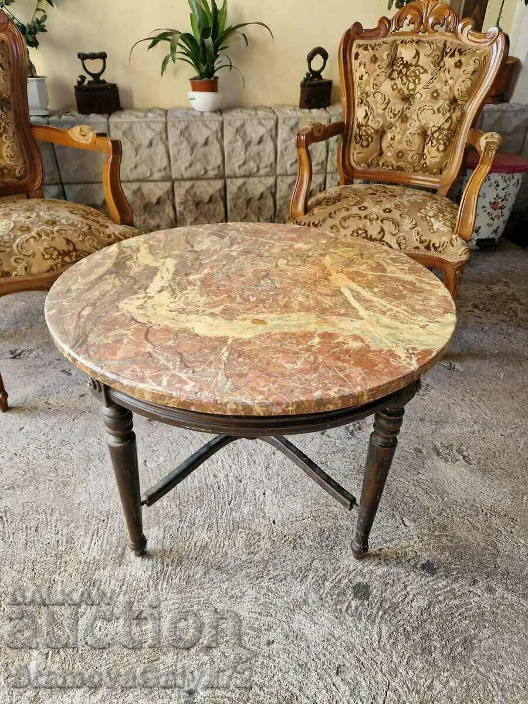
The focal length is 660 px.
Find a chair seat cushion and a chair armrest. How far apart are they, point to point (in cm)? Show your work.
Chair seat cushion: pixel (391, 219), depth ~ 204.2 cm
Chair armrest: pixel (476, 179), depth ~ 196.6 cm
Difference across the image ~ 26.0 cm
Depth difference = 204.2 - 196.6 = 7.6 cm
Total distance = sqrt(difference across the image**2 + depth difference**2) = sqrt(26.0**2 + 7.6**2) = 27.1 cm
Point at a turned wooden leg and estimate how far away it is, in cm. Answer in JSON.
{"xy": [125, 471], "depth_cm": 133.2}
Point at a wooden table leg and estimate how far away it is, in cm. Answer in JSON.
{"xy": [376, 473], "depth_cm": 133.6}
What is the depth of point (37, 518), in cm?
159.0
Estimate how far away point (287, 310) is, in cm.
132.9
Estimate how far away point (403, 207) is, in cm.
207.6
